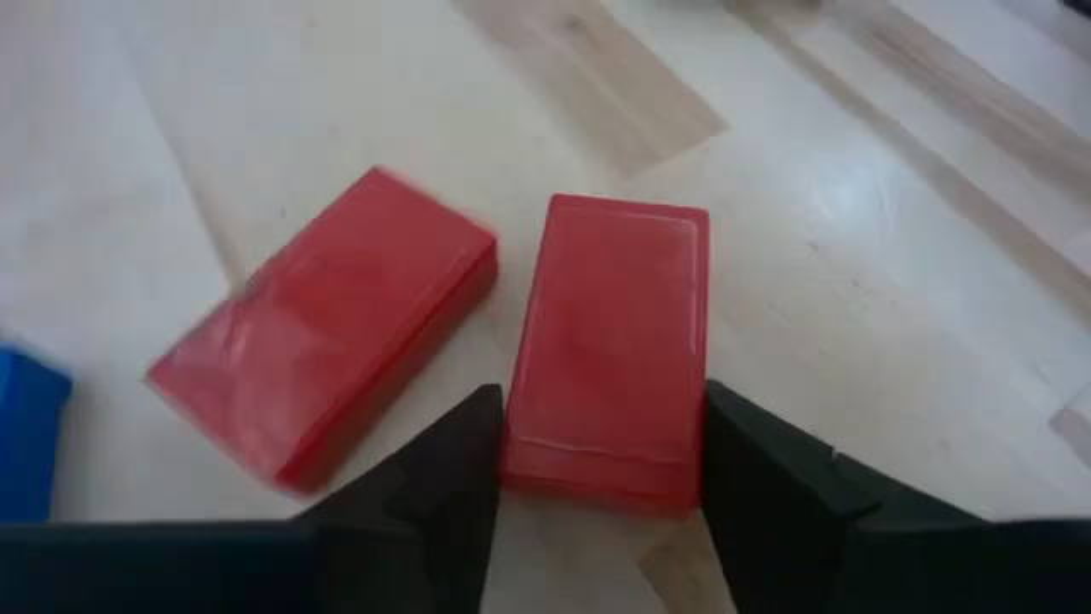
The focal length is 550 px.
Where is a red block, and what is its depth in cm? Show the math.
Location: (606, 350)
Edge pixels: (598, 505), (628, 201)
Size in the image = √((628 - 598)² + (505 - 201)²) = 305 px
Actual size ≈ 5.9 cm
Depth = focal length × actual size / size in the image = 550 × 5.9 / 305 = 10.6 cm
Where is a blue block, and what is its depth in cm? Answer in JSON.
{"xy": [26, 427], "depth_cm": 9.5}
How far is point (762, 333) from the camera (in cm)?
11.9
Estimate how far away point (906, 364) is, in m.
0.117
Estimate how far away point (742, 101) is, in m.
0.153
